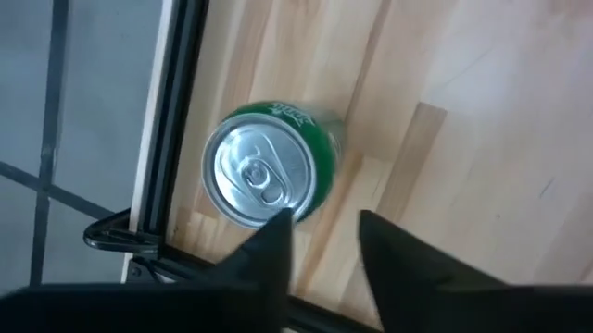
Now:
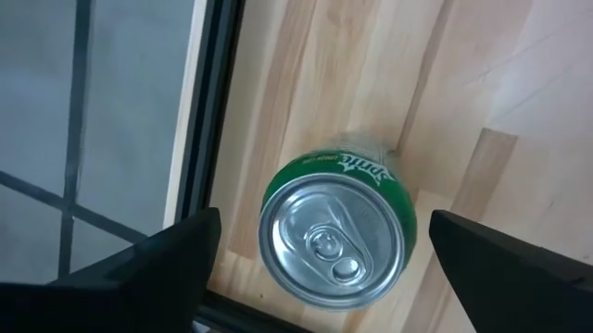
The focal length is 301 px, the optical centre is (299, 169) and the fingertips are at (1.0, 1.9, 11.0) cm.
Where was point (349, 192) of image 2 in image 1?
[276, 132]
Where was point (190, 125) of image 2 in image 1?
[161, 84]
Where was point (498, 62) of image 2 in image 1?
[432, 43]
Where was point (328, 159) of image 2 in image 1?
[263, 106]
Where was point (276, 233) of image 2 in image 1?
[217, 163]
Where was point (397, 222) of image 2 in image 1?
[311, 156]
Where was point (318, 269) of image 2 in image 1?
[249, 194]
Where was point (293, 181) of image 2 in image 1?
[232, 121]
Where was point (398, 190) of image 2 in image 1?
[317, 133]
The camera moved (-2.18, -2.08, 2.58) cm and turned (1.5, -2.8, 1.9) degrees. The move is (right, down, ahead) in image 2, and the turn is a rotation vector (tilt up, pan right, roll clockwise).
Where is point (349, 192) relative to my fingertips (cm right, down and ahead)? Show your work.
Same point in image 1: (276, 132)
Lens distortion: small
Without the rotation = (276, 132) rotated by (-1.5, 2.8, -1.9) degrees = (290, 141)
Parallax in x = 290 − 349 = -59 px
Pixels from centre = 290 − 299 = -9 px
Depth = (focal length × move right − pixels from centre × move ahead) ÷ parallax = (301 × (-2.18) − (-9) × 2.58) ÷ (-59) = (-656.18 − (-23.22)) ÷ (-59) = -632.96 ÷ (-59) = 10.7 cm
Right of the camera = (x − centre x) × depth ÷ focal length = (349 − 299) × 10.7 ÷ 301 = 1.8 cm
Down from the camera = (y − centre y) × depth ÷ focal length = (192 − 169) × 10.7 ÷ 301 = 0.8 cm
Offset = (right, down, depth) − fingertips = (1.8, 0.8, 10.7) − (1.0, 1.9, 11.0) = (0.8, -1.1, -0.3) cm
Between the fingers? maybe
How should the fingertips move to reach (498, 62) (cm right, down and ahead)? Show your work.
Same point in image 1: (432, 43)
Lens distortion: small
Without the rotation = (432, 43) rotated by (-1.5, 2.8, -1.9) degrees = (444, 45)
Parallax in x = 444 − 498 = -54 px
Pixels from centre = 444 − 299 = 145 px
Depth = (focal length × move right − pixels from centre × move ahead) ÷ parallax = (301 × (-2.18) − 145 × 2.58) ÷ (-54) = (-656.18 − 374.1) ÷ (-54) = -1030.28 ÷ (-54) = 19.1 cm
Right of the camera ≈ 12.8 cm
Down from the camera ≈ -6.9 cm
Offset = (right, down, depth) − fingertips = (12.8, -6.9, 19.1) − (1.0, 1.9, 11.0) = (11.8, -8.8, 8.1) cm
Between the fingers? no
